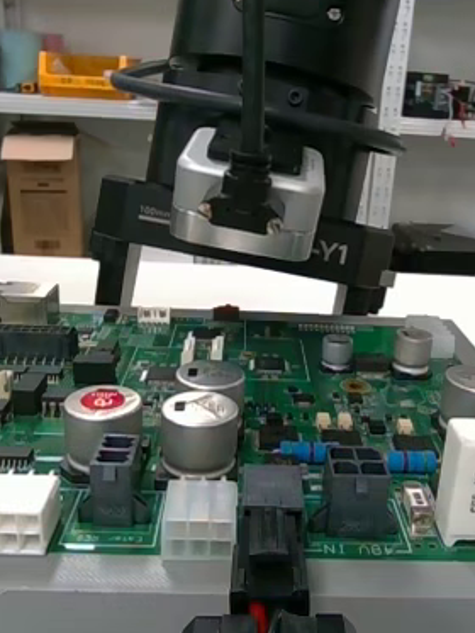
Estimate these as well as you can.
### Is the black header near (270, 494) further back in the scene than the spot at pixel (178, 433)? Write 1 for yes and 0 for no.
0

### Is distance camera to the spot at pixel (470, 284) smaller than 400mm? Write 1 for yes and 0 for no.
0

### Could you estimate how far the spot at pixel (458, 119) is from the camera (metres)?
From the lens, the spot at pixel (458, 119) is about 2.510m away.

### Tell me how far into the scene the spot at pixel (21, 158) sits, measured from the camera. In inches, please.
The distance between the lens and the spot at pixel (21, 158) is 95.5in.

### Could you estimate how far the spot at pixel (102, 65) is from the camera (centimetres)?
From the viewpoint of this photo, the spot at pixel (102, 65) is 254.2cm away.

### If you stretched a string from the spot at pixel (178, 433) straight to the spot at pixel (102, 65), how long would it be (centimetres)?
distance from the spot at pixel (178, 433) to the spot at pixel (102, 65) is roughly 262.1cm

